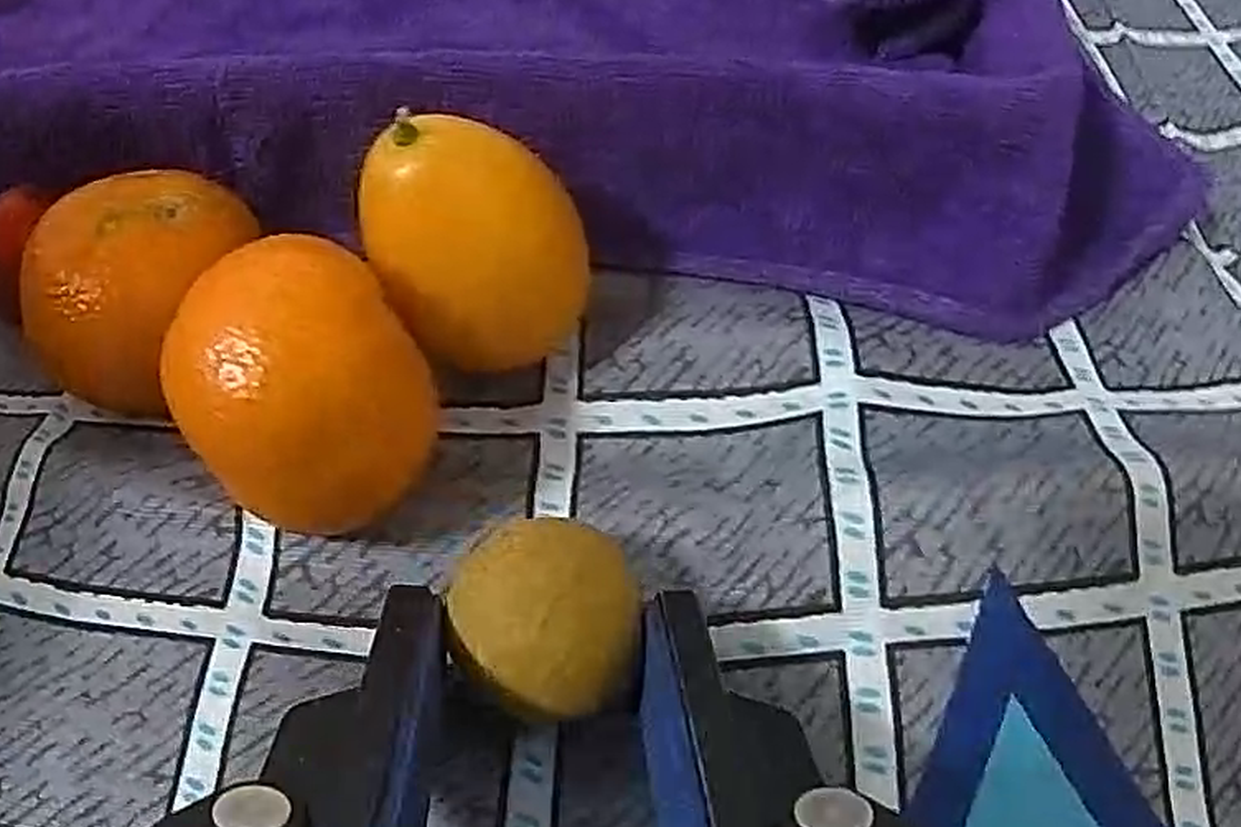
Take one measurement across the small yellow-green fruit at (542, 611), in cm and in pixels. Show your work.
True span ≈ 2.4 cm
Endpoints: (542, 518), (542, 722)
Apparent span = 722 − 518 = 204 px
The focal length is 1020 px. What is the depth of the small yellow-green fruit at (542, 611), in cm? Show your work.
Depth = focal length × true span ÷ apparent span = 1020 × 2.4 ÷ 204 = 12.0 cm
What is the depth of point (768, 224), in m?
0.16
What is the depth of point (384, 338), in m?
0.13
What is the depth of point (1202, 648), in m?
0.11
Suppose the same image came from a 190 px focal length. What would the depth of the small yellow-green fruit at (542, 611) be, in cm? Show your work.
Depth = focal length × true span ÷ apparent span = 190 × 2.4 ÷ 204 = 2.2 cm
